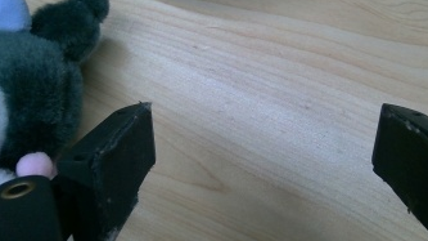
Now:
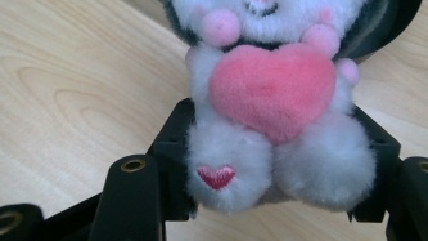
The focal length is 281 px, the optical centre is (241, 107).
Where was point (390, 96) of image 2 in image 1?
[337, 10]
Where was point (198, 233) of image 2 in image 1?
hidden
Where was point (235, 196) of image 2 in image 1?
moved
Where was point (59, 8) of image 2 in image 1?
out of view
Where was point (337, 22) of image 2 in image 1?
moved
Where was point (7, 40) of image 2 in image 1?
out of view
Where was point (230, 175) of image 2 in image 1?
moved
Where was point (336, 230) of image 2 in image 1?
[296, 161]
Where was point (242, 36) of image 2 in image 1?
moved
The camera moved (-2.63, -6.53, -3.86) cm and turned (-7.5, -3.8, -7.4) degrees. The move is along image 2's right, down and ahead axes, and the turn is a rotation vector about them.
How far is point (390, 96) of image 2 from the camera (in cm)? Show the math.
In image 1: (337, 10)
Lens distortion: small
Corrected for the turn = (337, 10) rotated by (7.5, 3.8, 7.4) degrees = (380, -21)
Shift in y = -21 - 96 = -117 px
Pixels from centre = -21 - 107 = -128 px
Depth = (focal length × move down - pixels from centre × move ahead) / shift = (281 × (-6.53) - (-128) × (-3.86)) / (-117) = (-1834.93 - 494.08) / (-117) = -2329.01 / (-117) = 19.9 cm
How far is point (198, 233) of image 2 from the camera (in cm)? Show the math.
In image 1: hidden, so can't triangulate
Depth by eye ≈ 17.0 cm
